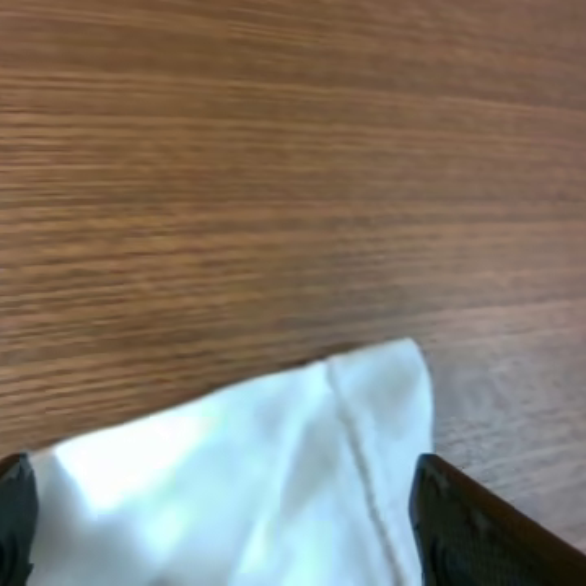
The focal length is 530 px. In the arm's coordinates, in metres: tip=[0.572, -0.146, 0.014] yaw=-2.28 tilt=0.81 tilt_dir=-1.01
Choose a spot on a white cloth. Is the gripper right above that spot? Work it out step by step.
White cloth: pixel (236, 490)
Going straight down, the gripper lands at: (196, 478)
Error right in the image ≈ 0.010 m
Error up in the image ≈ -0.002 m
Image right, in the arm's axes = (cos(yaw), sin(yaw)) = (cos(-2.28), sin(-2.28)) = (-0.651, -0.759)
Image up, in the arm's axes = (-sin(yaw), cos(yaw)) = (0.759, -0.651)
Move = error right × image right + error up × image up = 0.010 × (-0.651, -0.759) + (-0.002) × (0.759, -0.651) = (-0.008, -0.006) m
Goal = tip + move = (0.572, -0.146) + (-0.008, -0.006) = (0.564, -0.152) m
Length of the move = √((-0.008)² + (-0.006)²) = 0.010 m
Lined up (within 0.02 m)? 0.010 < 0.02, so yes
